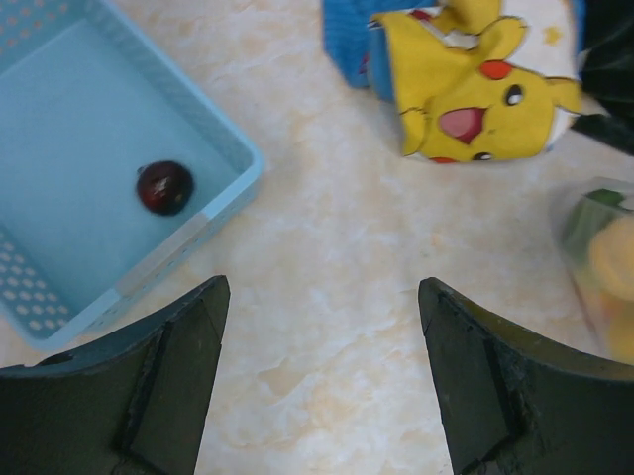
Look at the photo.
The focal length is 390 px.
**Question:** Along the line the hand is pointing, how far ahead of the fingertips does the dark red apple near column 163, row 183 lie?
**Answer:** Roughly 6.5 inches.

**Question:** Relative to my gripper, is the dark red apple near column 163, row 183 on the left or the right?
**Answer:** Hmm, left.

